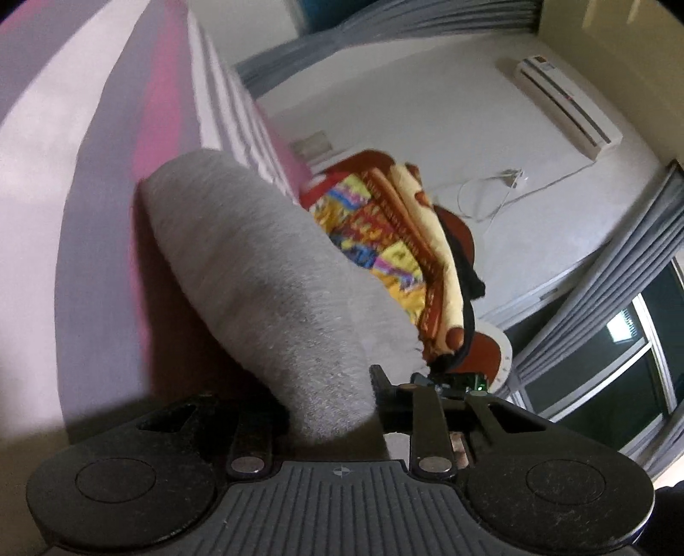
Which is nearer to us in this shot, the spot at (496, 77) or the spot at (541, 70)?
Closer: the spot at (541, 70)
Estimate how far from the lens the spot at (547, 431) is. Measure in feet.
Approximately 0.2 ft.
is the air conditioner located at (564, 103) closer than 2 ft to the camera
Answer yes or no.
No
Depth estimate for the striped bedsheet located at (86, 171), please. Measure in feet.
It's roughly 0.4 ft from the lens.
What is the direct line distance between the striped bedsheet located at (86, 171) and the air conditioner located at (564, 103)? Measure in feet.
I get 7.3 ft.
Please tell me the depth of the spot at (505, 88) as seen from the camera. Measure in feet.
I'd estimate 5.2 ft.
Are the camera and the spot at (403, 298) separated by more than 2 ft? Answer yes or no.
Yes
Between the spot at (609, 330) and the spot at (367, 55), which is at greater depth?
Farther: the spot at (367, 55)
